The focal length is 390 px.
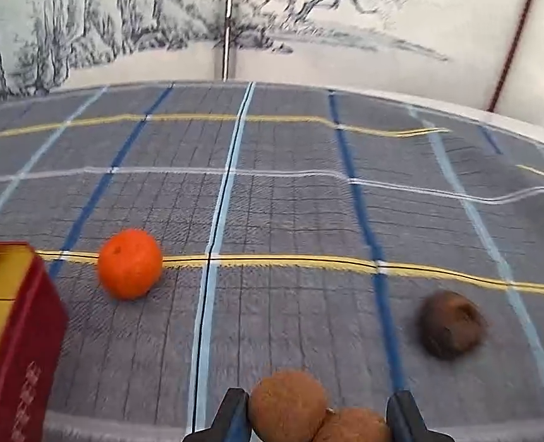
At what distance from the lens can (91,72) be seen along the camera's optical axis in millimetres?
588

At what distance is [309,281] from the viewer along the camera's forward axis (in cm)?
22.8

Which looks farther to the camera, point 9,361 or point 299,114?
point 299,114

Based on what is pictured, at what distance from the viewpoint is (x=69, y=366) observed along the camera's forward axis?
17.5 centimetres

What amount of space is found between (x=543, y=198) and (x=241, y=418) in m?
0.34

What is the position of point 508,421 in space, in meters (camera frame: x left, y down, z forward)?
(-0.124, 0.101, 0.156)

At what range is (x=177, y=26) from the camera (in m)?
0.57

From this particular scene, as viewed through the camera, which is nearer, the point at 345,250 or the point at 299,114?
the point at 345,250

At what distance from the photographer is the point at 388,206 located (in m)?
0.30

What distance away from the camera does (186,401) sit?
0.540ft

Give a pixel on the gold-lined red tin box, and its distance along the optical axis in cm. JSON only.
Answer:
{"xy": [13, 371], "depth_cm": 13.1}

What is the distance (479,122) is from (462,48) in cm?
19.4

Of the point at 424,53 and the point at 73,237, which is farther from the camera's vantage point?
the point at 424,53

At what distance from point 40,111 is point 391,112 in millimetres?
456

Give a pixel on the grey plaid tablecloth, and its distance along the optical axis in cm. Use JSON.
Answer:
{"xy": [297, 201], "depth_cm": 29.3}

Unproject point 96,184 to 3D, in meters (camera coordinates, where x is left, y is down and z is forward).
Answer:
(0.147, -0.036, 0.304)

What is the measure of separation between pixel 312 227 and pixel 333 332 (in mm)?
88

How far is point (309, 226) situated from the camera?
0.880 feet

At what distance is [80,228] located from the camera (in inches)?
10.18
